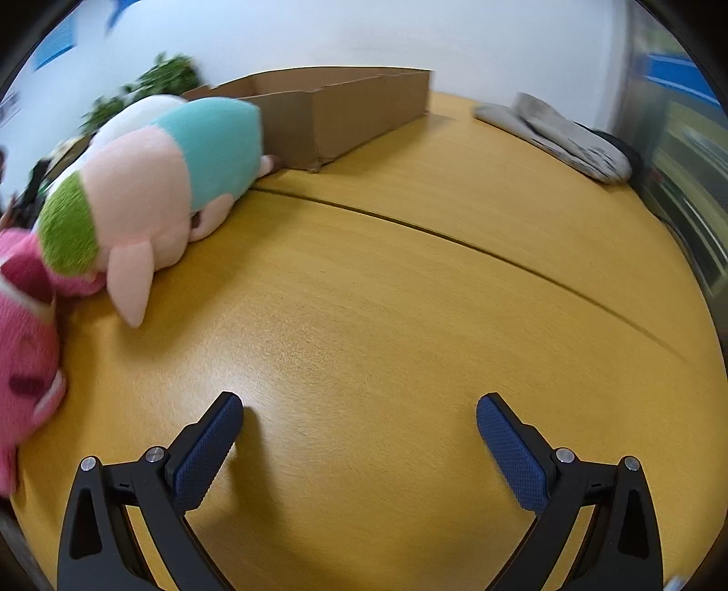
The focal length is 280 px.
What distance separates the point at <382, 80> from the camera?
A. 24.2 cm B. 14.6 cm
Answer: A
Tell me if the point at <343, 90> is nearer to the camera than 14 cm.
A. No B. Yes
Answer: A
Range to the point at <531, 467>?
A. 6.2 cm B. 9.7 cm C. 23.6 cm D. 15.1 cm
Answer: A
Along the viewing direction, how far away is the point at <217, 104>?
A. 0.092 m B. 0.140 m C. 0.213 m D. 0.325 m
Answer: B
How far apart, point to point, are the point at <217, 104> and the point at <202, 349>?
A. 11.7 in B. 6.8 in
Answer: B
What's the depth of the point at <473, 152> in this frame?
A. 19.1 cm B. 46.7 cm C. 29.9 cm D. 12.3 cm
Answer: C
